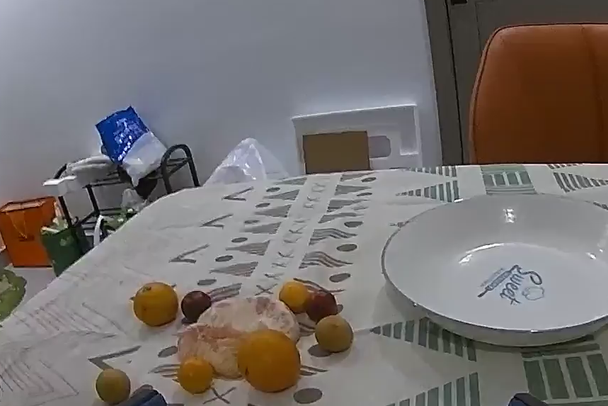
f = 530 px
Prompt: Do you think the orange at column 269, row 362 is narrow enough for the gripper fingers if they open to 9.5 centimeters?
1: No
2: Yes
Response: 2

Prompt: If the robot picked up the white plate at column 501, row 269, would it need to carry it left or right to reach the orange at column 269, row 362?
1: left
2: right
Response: 1

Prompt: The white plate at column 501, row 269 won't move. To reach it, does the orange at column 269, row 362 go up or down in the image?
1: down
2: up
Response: 2

